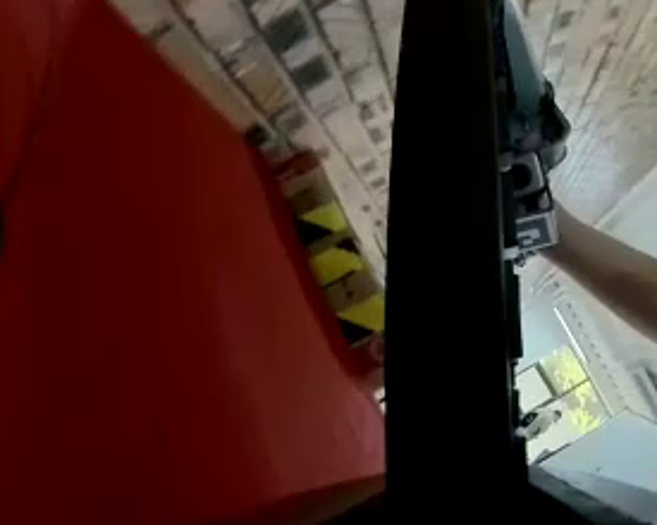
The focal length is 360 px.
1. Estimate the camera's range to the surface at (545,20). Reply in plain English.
Around 19 in.
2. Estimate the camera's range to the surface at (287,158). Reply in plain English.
Around 25 in.
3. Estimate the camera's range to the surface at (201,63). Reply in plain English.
Around 17 in.
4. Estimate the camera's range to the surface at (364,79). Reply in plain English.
Around 21 in.
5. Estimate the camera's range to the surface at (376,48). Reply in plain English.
Around 19 in.
